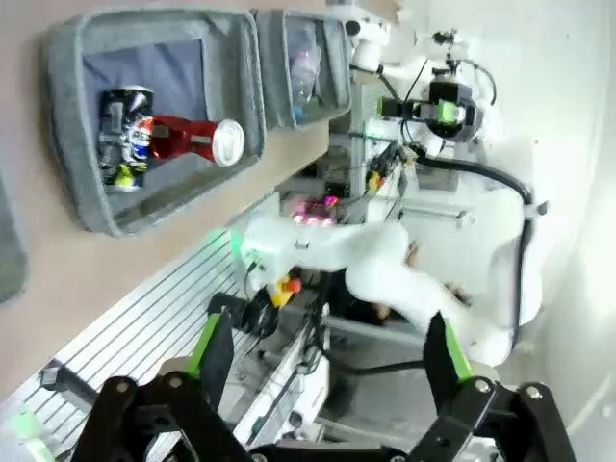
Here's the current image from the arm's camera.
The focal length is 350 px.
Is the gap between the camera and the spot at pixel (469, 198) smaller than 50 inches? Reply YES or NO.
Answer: NO
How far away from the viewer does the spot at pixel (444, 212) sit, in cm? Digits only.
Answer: 319.1
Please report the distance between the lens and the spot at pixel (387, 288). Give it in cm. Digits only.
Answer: 74.0
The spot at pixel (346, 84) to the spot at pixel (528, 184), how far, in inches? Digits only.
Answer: 18.3
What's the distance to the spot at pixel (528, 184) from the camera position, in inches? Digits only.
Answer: 21.6
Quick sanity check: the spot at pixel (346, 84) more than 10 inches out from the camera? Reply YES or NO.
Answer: YES
